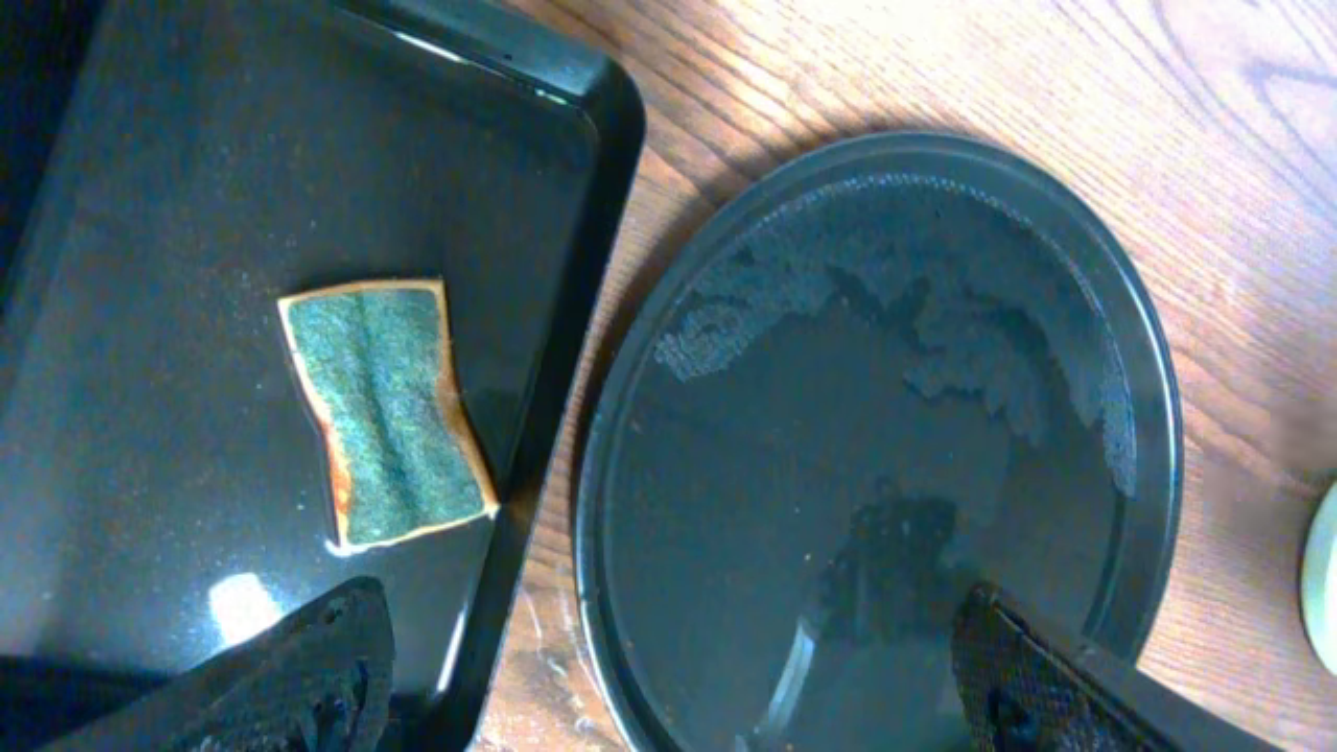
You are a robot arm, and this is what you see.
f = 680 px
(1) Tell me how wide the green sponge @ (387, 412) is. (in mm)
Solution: About 47 millimetres.
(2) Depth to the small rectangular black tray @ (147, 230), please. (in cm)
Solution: About 22.9 centimetres.
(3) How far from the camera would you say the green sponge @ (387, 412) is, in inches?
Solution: About 9.5 inches.
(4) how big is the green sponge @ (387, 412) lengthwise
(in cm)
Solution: About 9.3 centimetres.
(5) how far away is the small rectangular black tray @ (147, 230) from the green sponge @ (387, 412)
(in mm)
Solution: About 101 millimetres.
